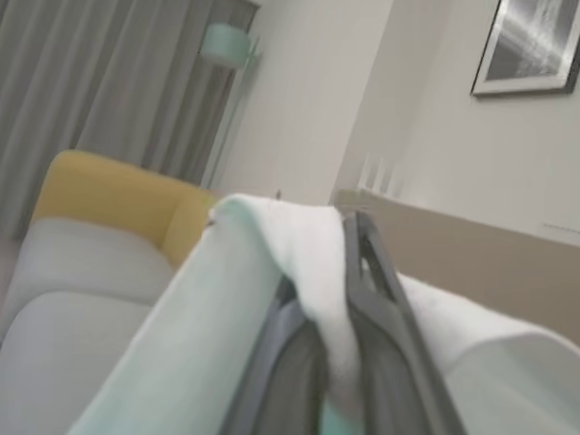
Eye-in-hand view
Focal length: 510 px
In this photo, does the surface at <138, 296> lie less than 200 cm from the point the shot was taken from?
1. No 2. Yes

2.

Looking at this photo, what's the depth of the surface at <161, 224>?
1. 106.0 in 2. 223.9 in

1.

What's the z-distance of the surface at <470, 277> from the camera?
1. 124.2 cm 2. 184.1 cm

1.

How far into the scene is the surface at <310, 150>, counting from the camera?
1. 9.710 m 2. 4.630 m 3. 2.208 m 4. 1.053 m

3.

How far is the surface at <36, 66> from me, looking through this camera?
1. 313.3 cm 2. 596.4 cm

1.

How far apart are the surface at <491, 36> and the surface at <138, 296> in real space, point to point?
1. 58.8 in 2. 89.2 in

1.

